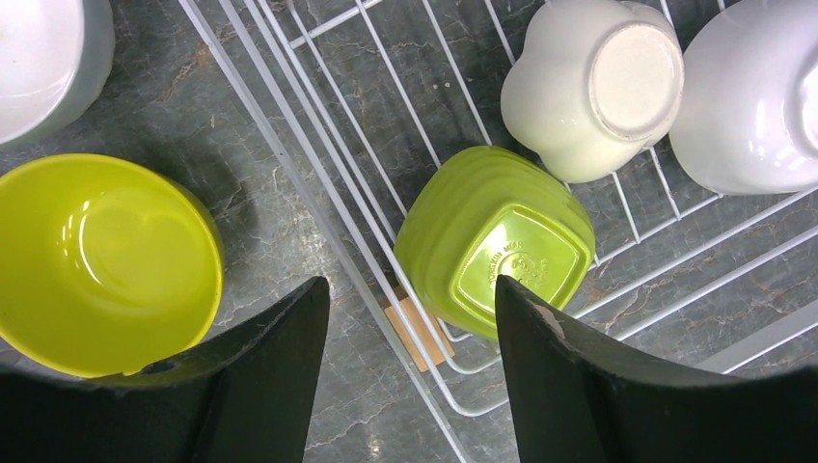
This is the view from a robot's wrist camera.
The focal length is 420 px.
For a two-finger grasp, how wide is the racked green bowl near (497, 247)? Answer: Roughly 93 mm.
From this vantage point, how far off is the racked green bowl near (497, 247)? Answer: Roughly 194 mm.
